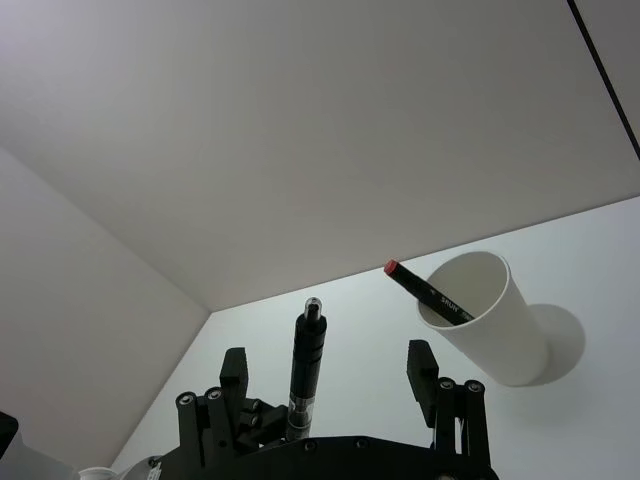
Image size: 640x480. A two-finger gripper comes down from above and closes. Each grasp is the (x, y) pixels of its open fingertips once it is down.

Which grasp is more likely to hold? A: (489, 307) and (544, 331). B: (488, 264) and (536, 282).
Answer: A

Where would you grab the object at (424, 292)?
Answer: [[395, 302], [447, 233]]

